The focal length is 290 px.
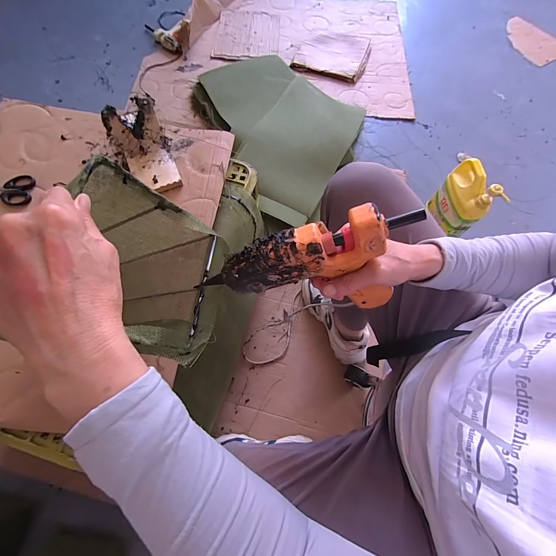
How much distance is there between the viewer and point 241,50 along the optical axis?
3.907 feet

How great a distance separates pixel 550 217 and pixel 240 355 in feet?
3.391

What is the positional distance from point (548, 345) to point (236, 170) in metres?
0.549

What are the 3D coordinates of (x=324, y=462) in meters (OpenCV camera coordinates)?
(0.054, 0.212, 0.332)

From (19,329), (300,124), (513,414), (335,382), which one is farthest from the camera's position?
(300,124)

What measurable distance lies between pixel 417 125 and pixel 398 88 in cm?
19.2

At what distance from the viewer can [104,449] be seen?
15.8 centimetres

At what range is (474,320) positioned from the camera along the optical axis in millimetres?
405

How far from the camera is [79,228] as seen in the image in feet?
0.601

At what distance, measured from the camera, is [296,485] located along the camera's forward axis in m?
0.283

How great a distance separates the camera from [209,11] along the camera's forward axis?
122.1 cm

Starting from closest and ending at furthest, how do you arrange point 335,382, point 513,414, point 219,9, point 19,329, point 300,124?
1. point 19,329
2. point 513,414
3. point 335,382
4. point 300,124
5. point 219,9

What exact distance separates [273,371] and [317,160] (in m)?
0.643

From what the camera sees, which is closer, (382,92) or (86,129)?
(86,129)

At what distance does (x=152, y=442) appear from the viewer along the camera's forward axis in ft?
0.548

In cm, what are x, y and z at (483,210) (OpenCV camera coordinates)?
(49.9, -16.4, 70.1)

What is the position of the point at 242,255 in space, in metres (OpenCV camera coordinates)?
(-0.035, -0.022, 0.281)

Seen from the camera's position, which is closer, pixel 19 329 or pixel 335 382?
pixel 19 329

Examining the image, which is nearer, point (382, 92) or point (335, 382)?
point (335, 382)

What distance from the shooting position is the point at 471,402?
0.245 metres

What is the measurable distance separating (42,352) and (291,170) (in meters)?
0.813

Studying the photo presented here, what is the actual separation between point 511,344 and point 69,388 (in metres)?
0.336

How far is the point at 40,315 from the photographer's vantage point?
0.164 metres
